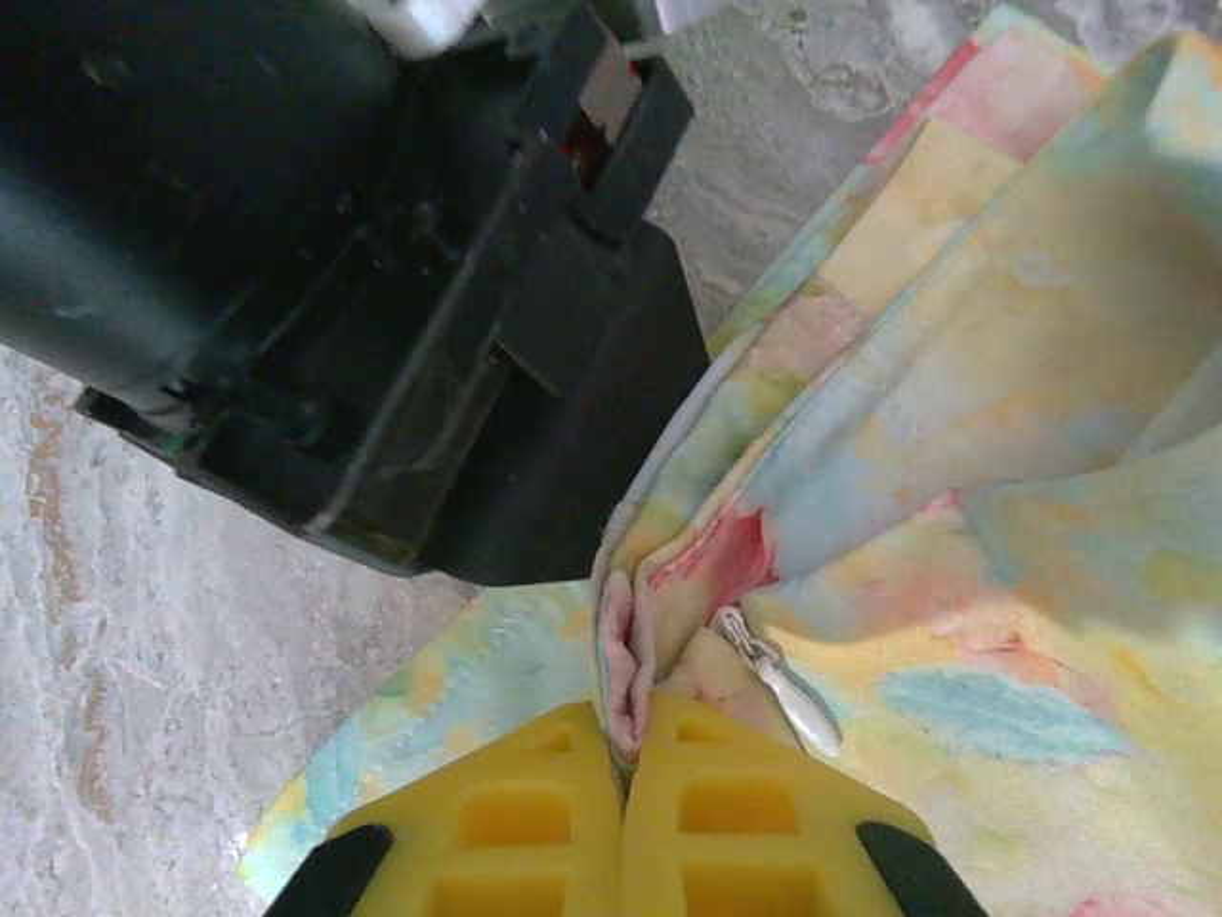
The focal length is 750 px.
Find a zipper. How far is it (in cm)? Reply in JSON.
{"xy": [804, 707], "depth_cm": 13.2}
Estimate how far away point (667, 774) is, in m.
0.072
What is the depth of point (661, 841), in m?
0.061
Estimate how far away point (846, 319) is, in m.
0.164
